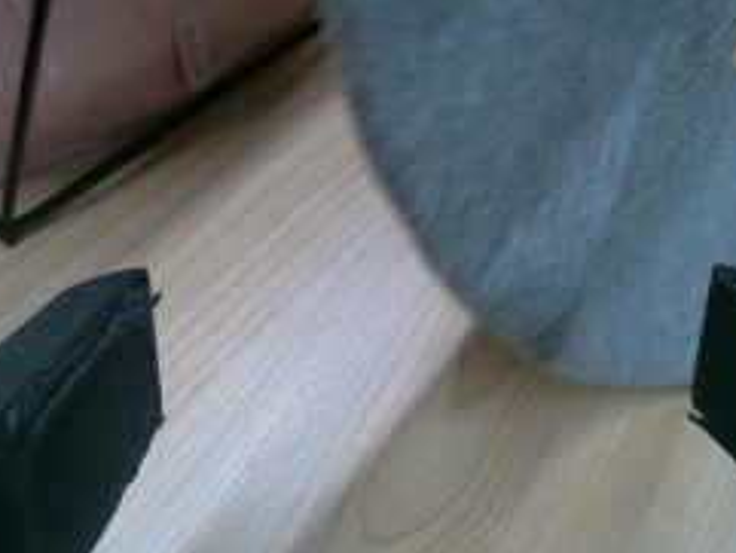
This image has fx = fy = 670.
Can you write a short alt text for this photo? A blurry close-up of grey fuzzy fabric on a pale wooden surface, seen between two black gripper fingers.
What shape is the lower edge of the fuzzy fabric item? Its lower edge is rounded, like a wide curve.
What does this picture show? It shows a soft blue-grey fabric item on a light wood-grain surface, with black gripper fingers at the sides and a pinkish item behind a thin black frame at the top left.
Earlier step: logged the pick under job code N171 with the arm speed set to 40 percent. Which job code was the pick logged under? The pick was logged under job code N171.
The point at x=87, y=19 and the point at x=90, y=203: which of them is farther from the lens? the point at x=90, y=203
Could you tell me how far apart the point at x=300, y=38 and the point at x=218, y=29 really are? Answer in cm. approximately 4.5 centimeters
